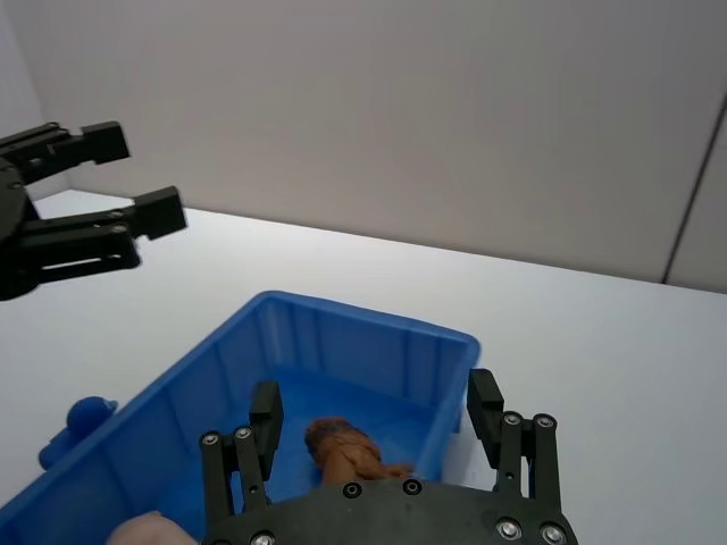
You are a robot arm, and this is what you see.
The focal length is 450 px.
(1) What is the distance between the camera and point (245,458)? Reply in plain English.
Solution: 13.3 centimetres.
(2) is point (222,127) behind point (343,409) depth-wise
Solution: yep
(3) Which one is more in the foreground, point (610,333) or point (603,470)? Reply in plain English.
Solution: The nearer one is point (603,470).
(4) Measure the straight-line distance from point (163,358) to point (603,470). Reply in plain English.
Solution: Somewhere around 37.1 centimetres.
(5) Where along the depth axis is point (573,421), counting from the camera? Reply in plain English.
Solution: Maybe 33.6 centimetres.
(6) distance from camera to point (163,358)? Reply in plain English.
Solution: Maybe 41.4 centimetres.
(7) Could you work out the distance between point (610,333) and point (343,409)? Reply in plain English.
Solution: Roughly 26.2 centimetres in a straight line.
